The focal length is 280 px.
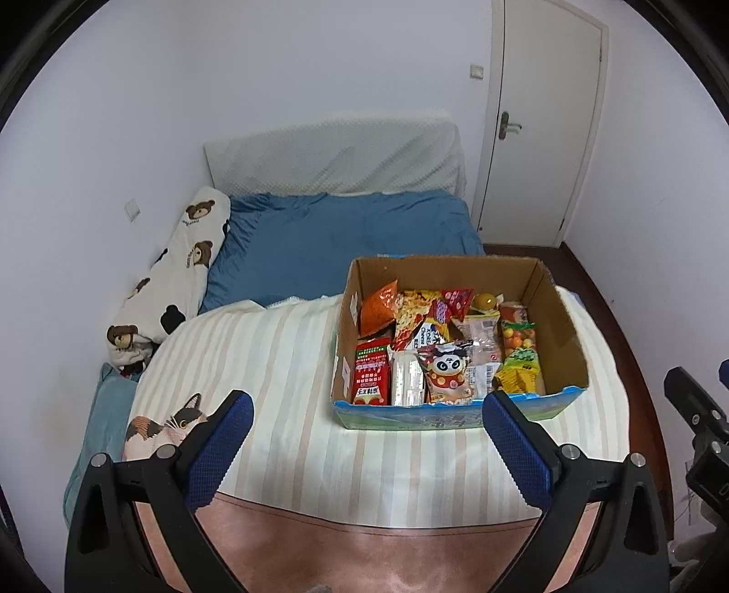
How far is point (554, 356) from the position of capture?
1.171ft

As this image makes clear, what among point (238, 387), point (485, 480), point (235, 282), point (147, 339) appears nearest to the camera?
point (485, 480)

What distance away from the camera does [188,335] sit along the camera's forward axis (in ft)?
1.598

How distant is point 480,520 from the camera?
269 millimetres

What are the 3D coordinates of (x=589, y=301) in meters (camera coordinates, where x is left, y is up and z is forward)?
(-1.624, 0.040, 1.547)

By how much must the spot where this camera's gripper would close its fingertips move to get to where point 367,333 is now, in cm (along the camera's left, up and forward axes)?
(-0.5, -0.8, 32.2)

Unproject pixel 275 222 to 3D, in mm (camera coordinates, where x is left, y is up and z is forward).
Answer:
(467, 442, 1372)

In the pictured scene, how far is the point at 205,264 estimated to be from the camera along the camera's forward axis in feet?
3.507

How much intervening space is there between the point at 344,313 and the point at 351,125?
58.08 inches

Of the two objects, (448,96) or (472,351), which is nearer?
(472,351)

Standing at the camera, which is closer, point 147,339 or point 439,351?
point 439,351

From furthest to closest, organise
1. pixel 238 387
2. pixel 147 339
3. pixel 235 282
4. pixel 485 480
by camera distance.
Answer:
pixel 235 282 → pixel 147 339 → pixel 238 387 → pixel 485 480

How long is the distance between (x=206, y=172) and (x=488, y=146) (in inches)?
68.08

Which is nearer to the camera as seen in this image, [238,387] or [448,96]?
[238,387]

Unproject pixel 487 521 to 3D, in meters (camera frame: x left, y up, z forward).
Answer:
(-0.164, -0.286, 0.266)

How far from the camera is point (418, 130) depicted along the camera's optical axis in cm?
140.2

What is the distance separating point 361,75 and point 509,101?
0.855 meters

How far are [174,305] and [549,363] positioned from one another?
112.8 cm

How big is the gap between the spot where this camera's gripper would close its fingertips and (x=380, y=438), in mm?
277

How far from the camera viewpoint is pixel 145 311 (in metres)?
0.774

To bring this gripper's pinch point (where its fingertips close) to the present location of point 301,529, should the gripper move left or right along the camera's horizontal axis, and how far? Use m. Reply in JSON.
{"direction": "left", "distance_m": 0.084}

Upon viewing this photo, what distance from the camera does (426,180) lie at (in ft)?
5.258

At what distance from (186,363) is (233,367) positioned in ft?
0.346

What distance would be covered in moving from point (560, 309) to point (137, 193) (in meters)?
1.459

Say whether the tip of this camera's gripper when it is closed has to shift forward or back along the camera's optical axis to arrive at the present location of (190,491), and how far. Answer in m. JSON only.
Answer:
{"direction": "back", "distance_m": 0.074}

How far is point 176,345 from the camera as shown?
47.1 centimetres

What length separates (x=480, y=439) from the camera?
0.345m
